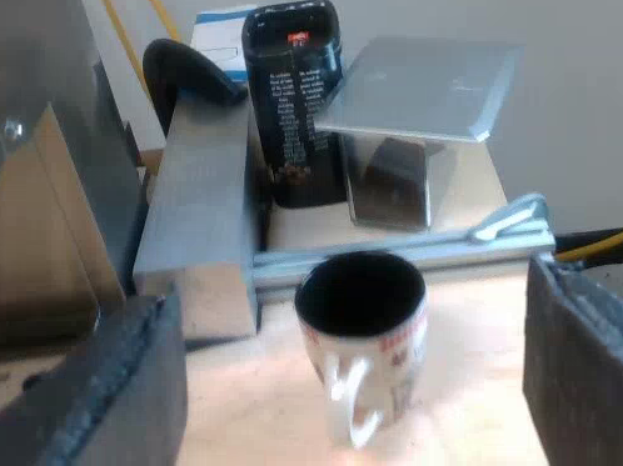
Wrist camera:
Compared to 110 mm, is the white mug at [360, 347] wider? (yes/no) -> no
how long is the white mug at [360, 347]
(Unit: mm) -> 114 mm
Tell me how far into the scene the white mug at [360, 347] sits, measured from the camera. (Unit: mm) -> 443 mm
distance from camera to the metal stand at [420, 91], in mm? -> 613 mm
